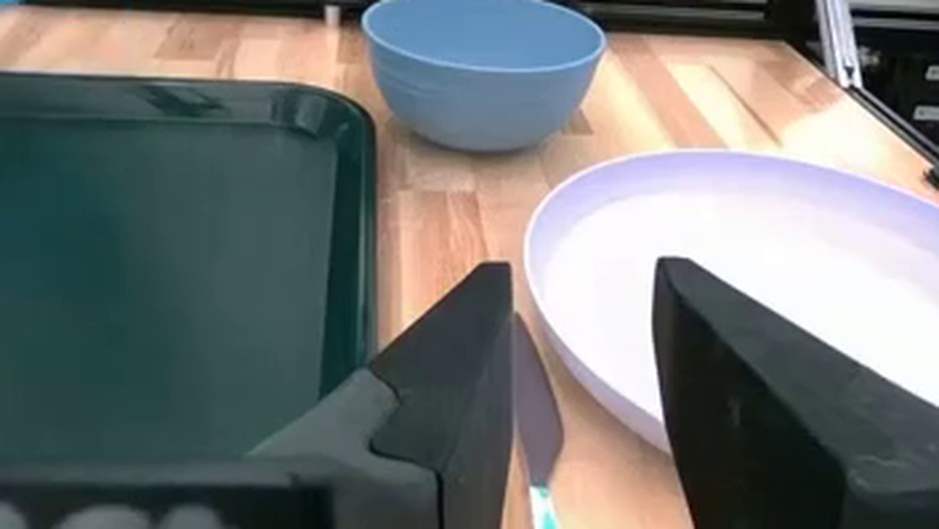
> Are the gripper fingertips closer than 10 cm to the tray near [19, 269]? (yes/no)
no
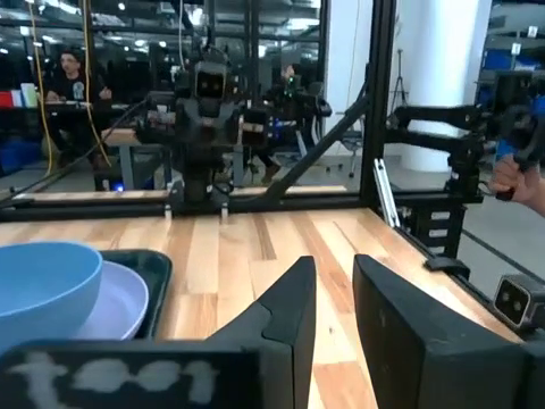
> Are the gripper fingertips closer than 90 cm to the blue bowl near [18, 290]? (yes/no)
yes
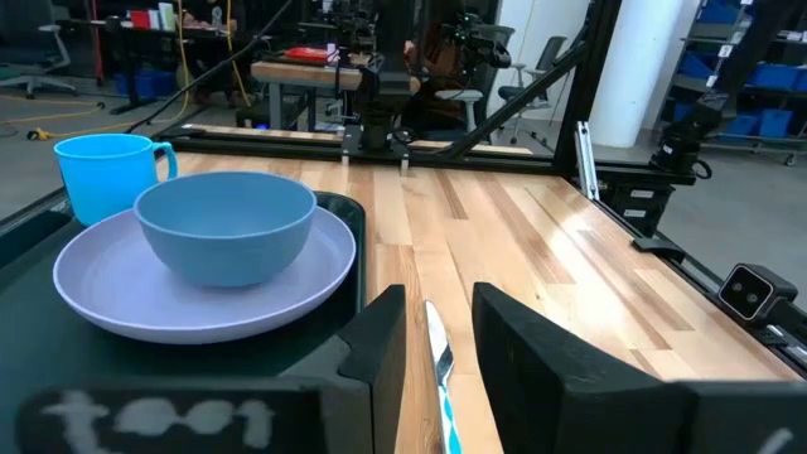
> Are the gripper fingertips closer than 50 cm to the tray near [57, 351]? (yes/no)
yes
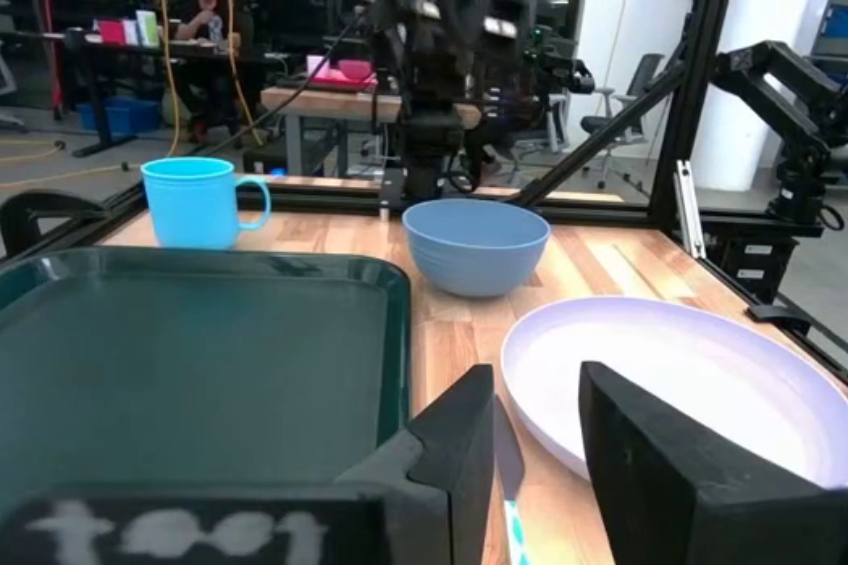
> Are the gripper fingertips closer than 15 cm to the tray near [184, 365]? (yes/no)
no
